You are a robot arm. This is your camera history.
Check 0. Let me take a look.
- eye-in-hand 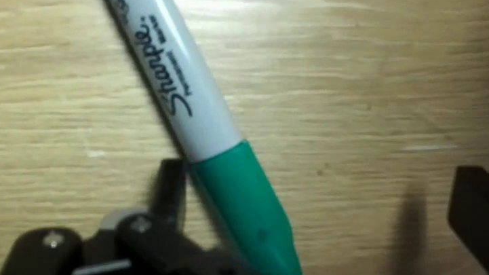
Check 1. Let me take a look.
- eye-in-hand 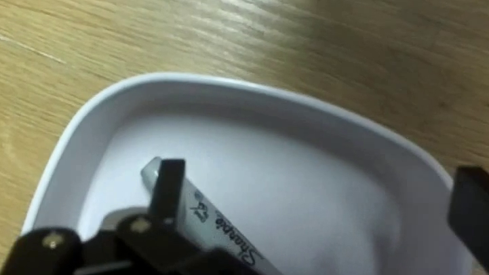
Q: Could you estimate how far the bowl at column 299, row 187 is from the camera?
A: Roughly 249 millimetres.
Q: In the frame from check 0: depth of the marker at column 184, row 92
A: Roughly 152 millimetres.
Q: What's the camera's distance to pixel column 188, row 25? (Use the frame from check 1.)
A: Roughly 254 millimetres.
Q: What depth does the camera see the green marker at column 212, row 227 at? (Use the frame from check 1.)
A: Roughly 240 millimetres.
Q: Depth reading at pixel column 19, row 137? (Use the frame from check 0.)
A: Roughly 160 millimetres.
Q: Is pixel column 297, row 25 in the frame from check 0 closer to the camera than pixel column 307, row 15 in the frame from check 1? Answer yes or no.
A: Yes.
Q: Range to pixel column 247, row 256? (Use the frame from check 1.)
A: Roughly 241 millimetres.
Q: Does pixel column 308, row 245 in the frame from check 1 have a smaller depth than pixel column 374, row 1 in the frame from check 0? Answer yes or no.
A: No.
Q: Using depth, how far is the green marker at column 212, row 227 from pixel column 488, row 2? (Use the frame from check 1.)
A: Roughly 179 millimetres.
